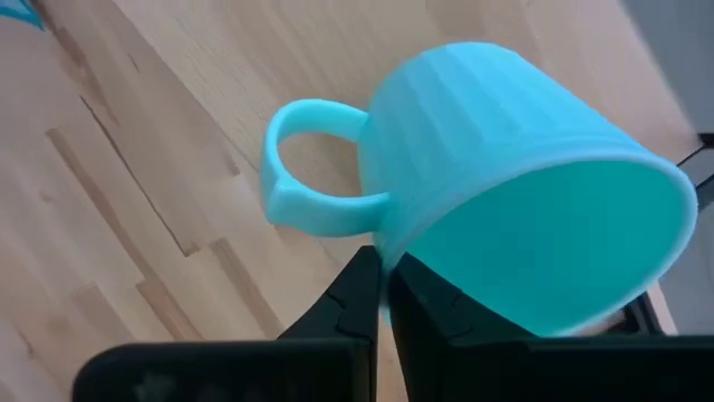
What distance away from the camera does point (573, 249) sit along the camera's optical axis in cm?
13.2

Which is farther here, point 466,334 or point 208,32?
point 208,32

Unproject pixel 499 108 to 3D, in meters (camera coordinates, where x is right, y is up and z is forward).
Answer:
(0.038, 0.025, 0.097)

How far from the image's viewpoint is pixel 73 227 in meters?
0.334

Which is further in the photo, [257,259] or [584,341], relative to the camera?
[257,259]

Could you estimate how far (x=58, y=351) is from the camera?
1.164ft

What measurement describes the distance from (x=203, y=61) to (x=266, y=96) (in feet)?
0.199

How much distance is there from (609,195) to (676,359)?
0.323 ft

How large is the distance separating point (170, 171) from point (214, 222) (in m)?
0.061

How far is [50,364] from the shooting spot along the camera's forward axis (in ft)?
1.170

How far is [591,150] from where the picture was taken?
0.079m

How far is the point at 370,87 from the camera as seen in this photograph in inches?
7.17

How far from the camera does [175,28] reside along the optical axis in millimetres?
311

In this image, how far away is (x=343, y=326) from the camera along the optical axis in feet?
0.202

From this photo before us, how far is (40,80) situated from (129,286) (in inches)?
7.76

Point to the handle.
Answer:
[307, 168]

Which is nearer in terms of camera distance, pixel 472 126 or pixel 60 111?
pixel 472 126

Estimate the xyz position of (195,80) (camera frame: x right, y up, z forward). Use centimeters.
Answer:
(-14.3, 10.6, 31.9)
